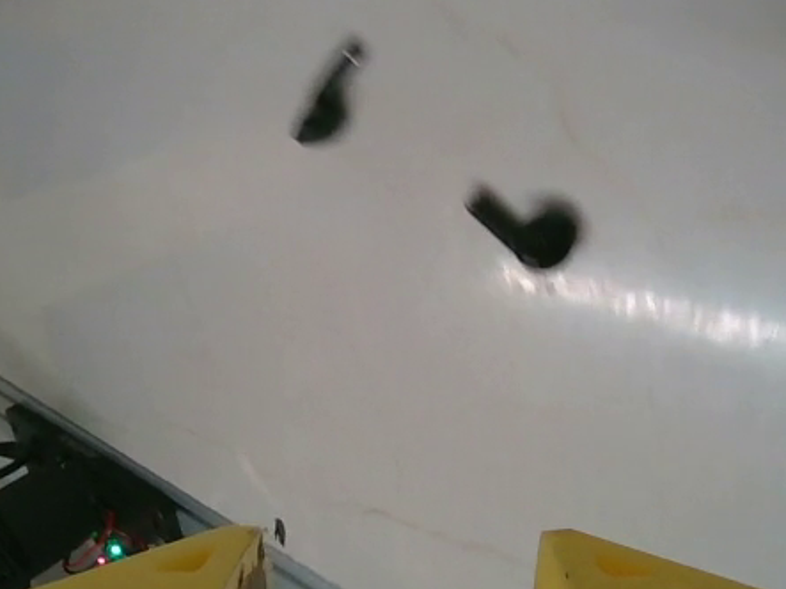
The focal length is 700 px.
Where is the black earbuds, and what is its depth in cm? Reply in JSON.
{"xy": [327, 96], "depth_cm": 20.7}
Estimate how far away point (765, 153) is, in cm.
14.5
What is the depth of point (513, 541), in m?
0.246
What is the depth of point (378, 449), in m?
0.271
